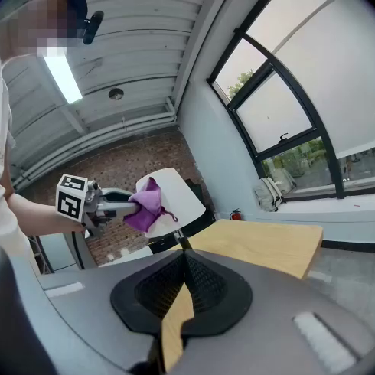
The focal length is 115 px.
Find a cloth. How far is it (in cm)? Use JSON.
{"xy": [144, 211], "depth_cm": 28.5}
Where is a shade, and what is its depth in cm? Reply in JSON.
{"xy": [178, 198], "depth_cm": 30.8}
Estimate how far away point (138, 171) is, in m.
2.15
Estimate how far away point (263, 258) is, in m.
0.28
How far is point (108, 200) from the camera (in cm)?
27.7
